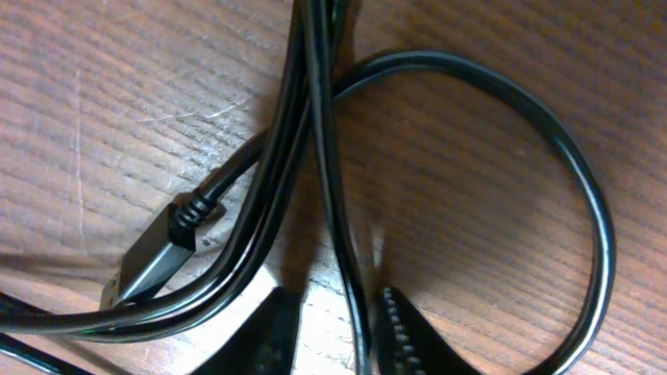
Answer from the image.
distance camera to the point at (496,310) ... 0.102 m
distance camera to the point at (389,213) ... 0.091 m
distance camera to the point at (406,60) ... 0.076 m
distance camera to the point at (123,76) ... 0.080 m
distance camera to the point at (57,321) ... 0.090 m
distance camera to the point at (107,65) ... 0.079 m
